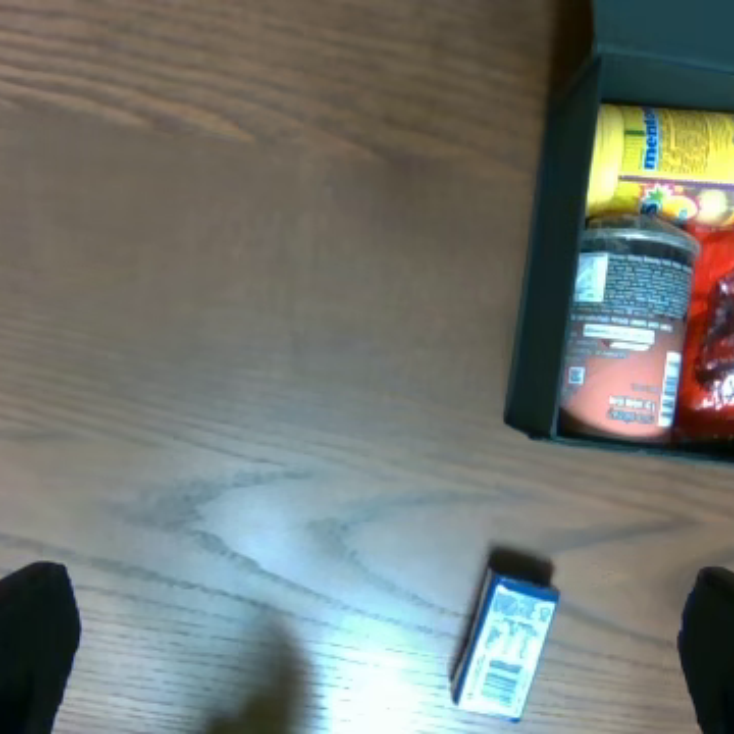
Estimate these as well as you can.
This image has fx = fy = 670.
[INFO] the container located at x=639, y=253 longest visible dimension (metres): 0.106
